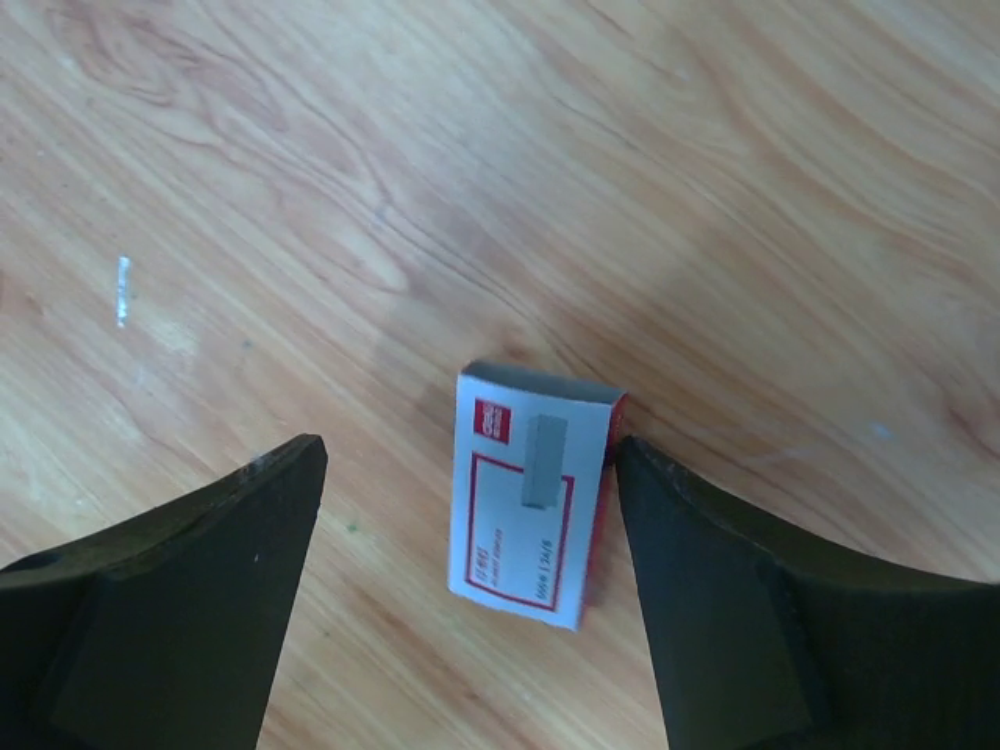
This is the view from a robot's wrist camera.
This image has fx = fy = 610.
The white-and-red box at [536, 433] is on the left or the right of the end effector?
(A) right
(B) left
A
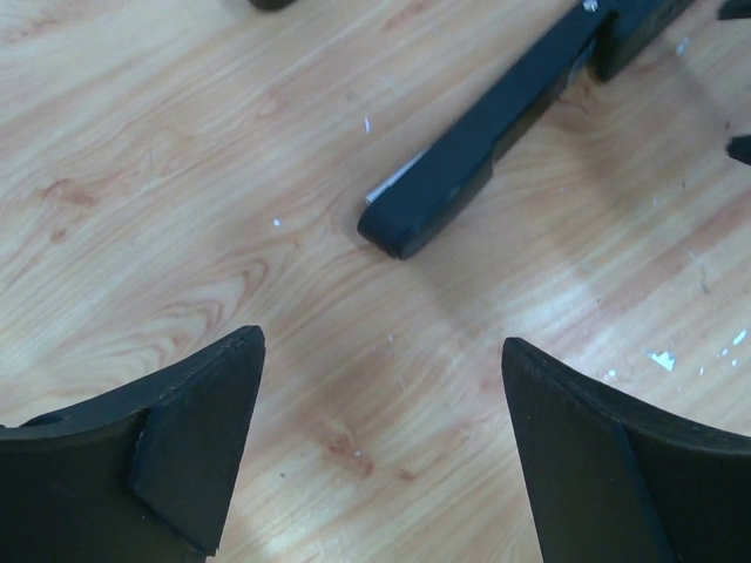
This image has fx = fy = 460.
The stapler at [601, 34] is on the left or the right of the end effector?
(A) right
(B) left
A
